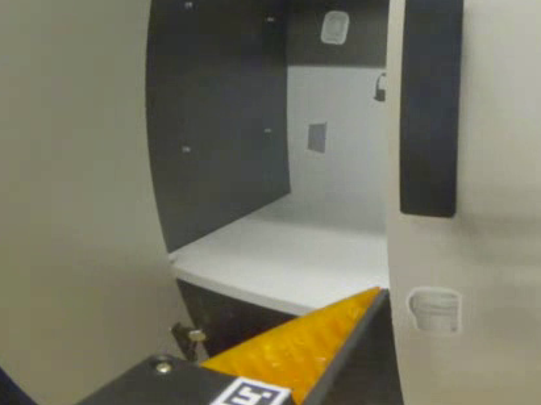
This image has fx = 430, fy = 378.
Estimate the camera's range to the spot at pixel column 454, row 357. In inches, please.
Approximately 10.5 inches.

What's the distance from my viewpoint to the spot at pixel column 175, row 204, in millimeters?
Depth: 447 millimeters.

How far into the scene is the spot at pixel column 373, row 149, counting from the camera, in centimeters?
The spot at pixel column 373, row 149 sits about 55.6 centimeters away.

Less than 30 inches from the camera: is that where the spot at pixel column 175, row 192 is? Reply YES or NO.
YES

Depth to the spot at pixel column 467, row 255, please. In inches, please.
Estimated at 9.1 inches.

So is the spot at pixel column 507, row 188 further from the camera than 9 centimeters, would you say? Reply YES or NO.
YES

